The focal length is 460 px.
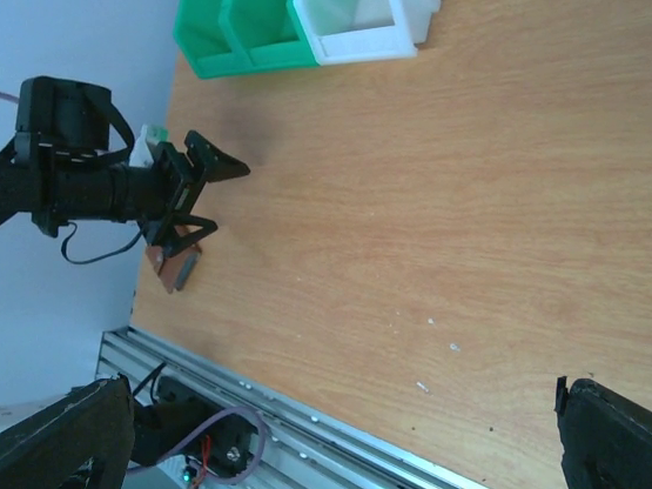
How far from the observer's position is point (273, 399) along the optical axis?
0.51m

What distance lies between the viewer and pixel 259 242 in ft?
1.83

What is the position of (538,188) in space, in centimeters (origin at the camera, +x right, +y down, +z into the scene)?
(16.1, -4.2, 34.2)

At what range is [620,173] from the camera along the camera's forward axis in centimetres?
30.5

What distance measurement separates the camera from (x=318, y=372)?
18.45 inches

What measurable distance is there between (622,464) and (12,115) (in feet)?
2.66

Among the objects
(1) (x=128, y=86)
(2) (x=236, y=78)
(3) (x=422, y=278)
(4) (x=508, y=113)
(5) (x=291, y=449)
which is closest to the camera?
(4) (x=508, y=113)

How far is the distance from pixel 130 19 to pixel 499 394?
2.610 feet

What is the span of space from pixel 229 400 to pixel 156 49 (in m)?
0.61

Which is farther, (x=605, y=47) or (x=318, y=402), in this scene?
(x=318, y=402)

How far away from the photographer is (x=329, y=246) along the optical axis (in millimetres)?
480

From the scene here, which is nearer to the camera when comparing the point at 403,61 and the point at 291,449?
the point at 403,61

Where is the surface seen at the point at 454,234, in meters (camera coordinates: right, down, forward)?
(0.108, -0.008, 0.386)

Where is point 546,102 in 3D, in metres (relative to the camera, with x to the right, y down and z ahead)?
(0.169, -0.108, 0.345)

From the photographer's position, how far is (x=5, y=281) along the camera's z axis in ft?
2.26

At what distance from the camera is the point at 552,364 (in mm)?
321

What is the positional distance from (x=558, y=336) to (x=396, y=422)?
159 millimetres

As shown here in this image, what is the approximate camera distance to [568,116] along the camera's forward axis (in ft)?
1.09

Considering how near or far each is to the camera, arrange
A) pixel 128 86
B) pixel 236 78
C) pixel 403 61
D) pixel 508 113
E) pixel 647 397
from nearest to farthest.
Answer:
1. pixel 647 397
2. pixel 508 113
3. pixel 403 61
4. pixel 236 78
5. pixel 128 86

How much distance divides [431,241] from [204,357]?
1.165 ft

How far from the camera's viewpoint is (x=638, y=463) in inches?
2.66

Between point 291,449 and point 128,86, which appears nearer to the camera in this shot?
point 291,449

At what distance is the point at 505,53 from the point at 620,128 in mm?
115
